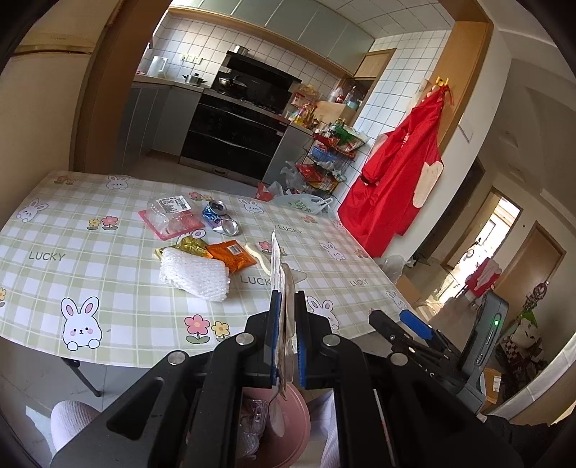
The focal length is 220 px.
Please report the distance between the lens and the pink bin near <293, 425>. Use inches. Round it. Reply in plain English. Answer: The camera is separated from the pink bin near <293, 425> by 14 in.
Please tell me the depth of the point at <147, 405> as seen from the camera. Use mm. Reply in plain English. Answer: The estimated depth of the point at <147, 405> from the camera is 42 mm.
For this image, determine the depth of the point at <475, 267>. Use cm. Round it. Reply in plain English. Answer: The camera is separated from the point at <475, 267> by 319 cm.
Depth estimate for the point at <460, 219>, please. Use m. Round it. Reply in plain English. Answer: The point at <460, 219> sits 3.21 m from the camera.
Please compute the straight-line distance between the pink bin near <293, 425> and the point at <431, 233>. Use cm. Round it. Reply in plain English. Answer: The straight-line distance between the pink bin near <293, 425> and the point at <431, 233> is 426 cm.
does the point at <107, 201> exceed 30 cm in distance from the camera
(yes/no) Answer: yes
